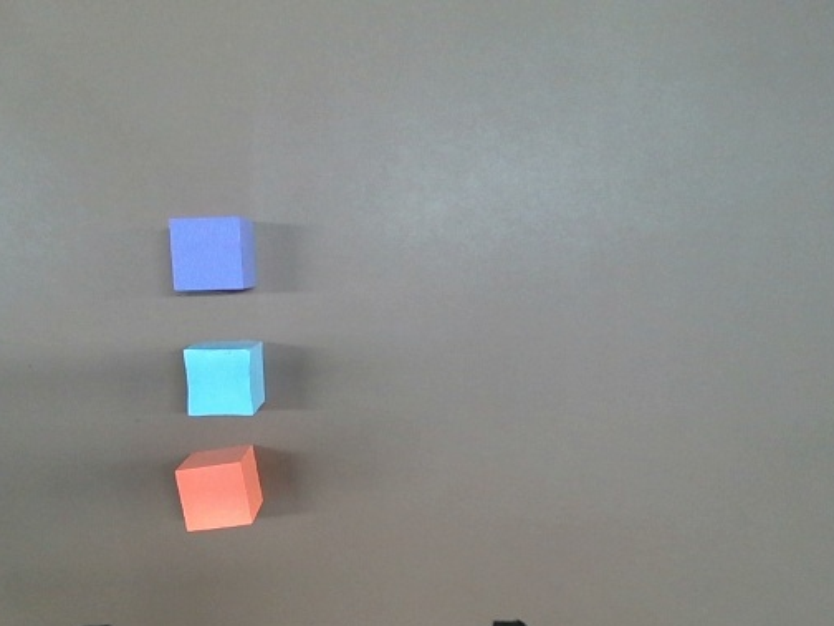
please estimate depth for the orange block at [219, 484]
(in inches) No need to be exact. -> roughly 23in
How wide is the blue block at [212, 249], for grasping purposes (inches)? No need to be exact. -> roughly 3in
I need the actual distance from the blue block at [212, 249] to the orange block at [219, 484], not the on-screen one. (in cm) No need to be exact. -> roughly 21cm
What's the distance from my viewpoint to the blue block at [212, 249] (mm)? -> roughly 528mm
